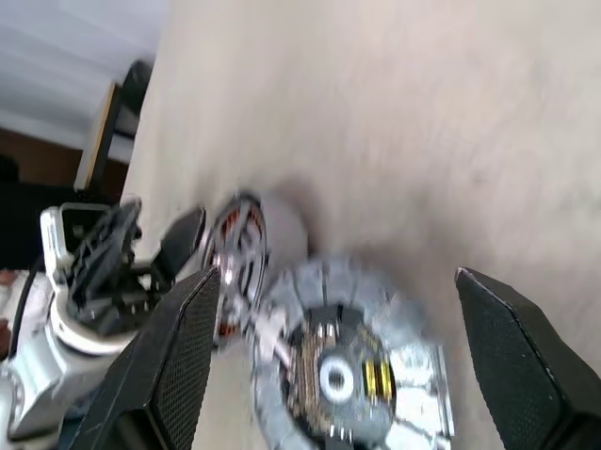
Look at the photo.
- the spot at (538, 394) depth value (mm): 67
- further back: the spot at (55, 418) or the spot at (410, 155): spot at (55, 418)
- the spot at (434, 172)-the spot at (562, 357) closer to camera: spot at (562, 357)
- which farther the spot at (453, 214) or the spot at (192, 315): spot at (453, 214)
